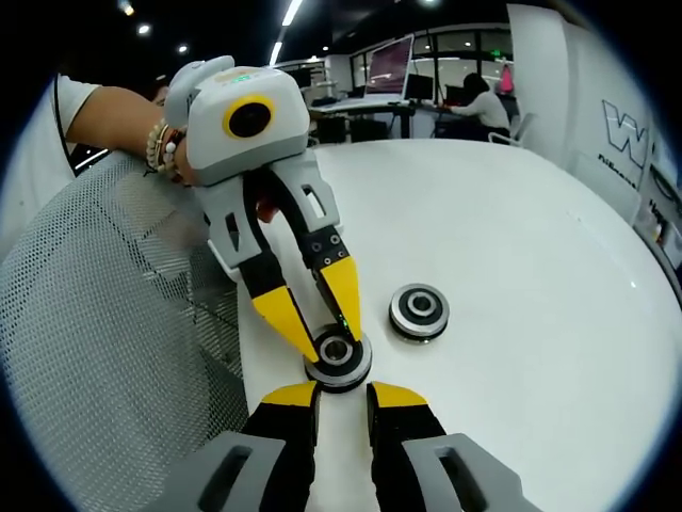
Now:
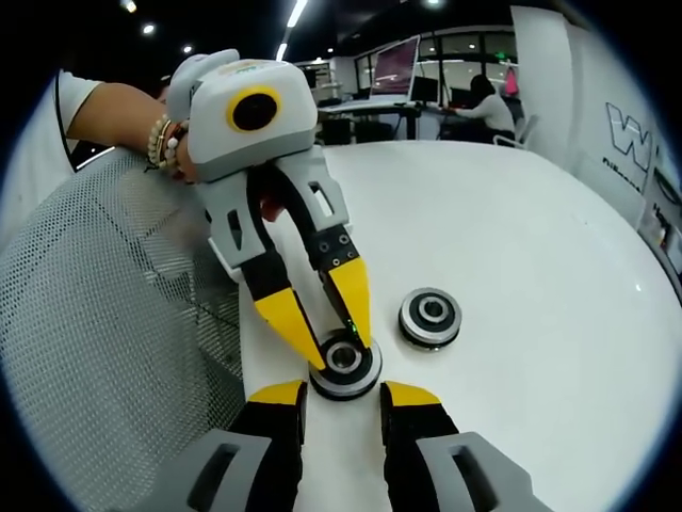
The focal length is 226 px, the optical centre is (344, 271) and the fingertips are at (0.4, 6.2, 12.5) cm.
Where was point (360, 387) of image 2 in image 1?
[351, 378]
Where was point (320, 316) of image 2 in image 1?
[313, 312]
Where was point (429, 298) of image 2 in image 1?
[418, 293]
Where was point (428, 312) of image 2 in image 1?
[417, 306]
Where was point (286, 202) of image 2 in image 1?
[280, 204]
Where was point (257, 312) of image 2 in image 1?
[254, 308]
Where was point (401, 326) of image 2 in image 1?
[391, 320]
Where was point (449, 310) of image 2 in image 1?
[437, 305]
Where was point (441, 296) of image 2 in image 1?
[429, 291]
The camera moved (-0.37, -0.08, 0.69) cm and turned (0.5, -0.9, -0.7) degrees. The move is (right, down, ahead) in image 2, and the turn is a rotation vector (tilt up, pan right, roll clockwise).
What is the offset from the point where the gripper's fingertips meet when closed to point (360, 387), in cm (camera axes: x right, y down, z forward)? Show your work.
In image 1: (351, 378)
Lens distortion: small
Without the rotation = (351, 378) rotated by (-0.5, 0.9, 0.7) degrees = (353, 381)
Shift in x = 353 - 360 = -7 px, too small to triangulate
Depth by eye ≈ 10.8 cm
Right of the camera ≈ 0.9 cm
Down from the camera ≈ 6.1 cm
From the fingertips = (right, down, depth) - fingertips = (0.9, 6.1, 10.8) - (0.4, 6.2, 12.5) = (0.5, -0.1, -1.7) cm
Is that point where the fingertips would close? yes
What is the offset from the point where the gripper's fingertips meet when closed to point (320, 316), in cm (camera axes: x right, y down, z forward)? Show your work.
In image 1: (313, 312)
Lens distortion: small
Without the rotation = (313, 312) rotated by (-0.5, 0.9, 0.7) degrees = (316, 314)
Shift in x = 316 - 320 = -4 px, too small to triangulate
Depth by eye ≈ 16.1 cm
Right of the camera = (x - centre x) * depth / focal length = (320 - 344) * 16.1 / 226 = -1.7 cm
Down from the camera = (y - centre y) * depth / focal length = (316 - 271) * 16.1 / 226 = 3.2 cm
From the fingertips = (right, down, depth) - fingertips = (-1.7, 3.2, 16.1) - (0.4, 6.2, 12.5) = (-2.1, -3.0, 3.6) cm
Is that point where the fingertips would close? no
